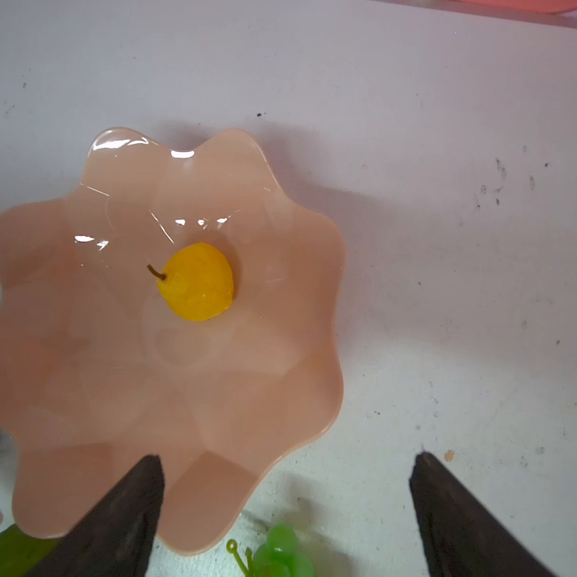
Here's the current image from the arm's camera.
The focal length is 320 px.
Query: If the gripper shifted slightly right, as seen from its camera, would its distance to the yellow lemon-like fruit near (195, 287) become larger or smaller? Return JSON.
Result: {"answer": "larger"}
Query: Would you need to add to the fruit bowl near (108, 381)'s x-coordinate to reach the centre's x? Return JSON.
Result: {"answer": "yes"}
